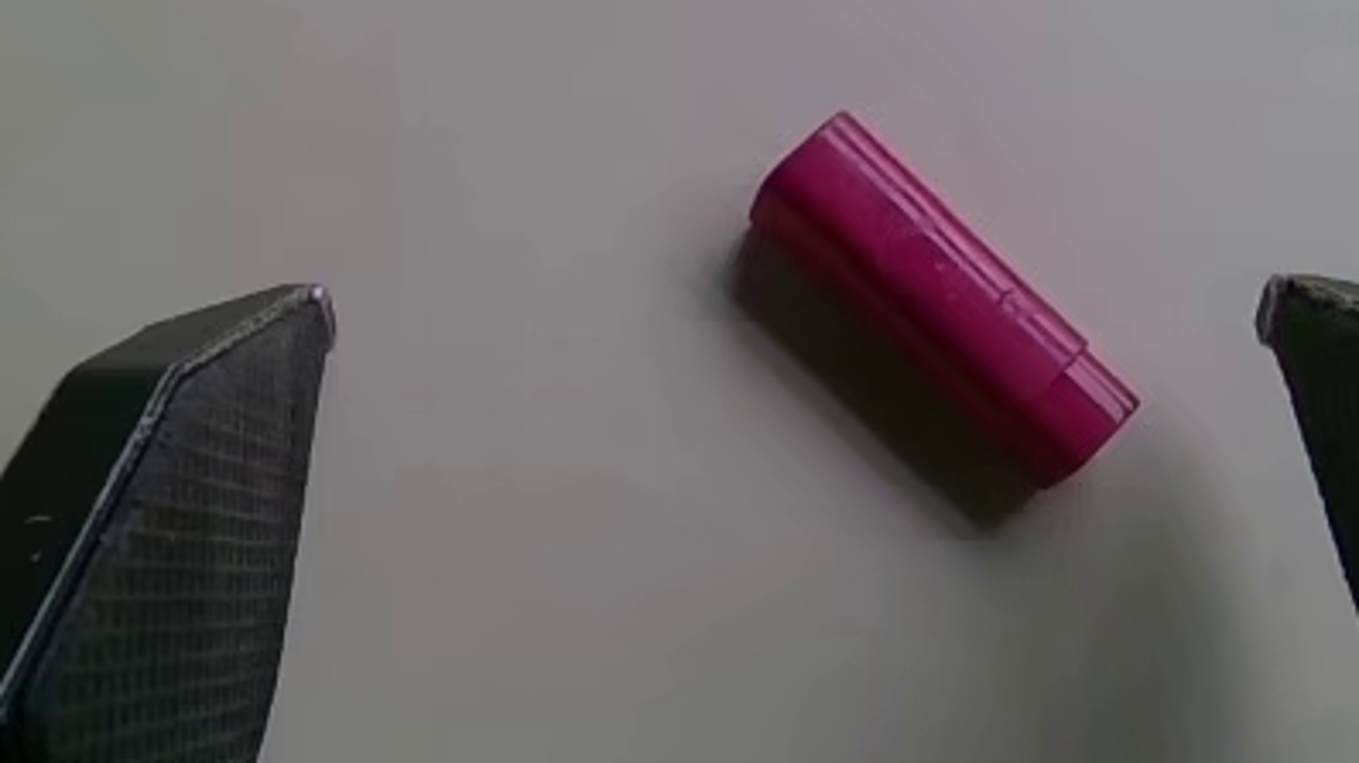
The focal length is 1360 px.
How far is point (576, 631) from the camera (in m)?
0.103
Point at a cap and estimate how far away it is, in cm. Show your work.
Location: (939, 306)
Edges: (781, 159), (1103, 445)
Size in the image = √((1103 - 781)² + (445 - 159)²) = 431 px
True size ≈ 3.3 cm
Depth = focal length · true size / size in the image = 1360 · 3.3 / 431 = 10.4 cm
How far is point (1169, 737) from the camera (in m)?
0.101
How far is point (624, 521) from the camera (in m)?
0.107
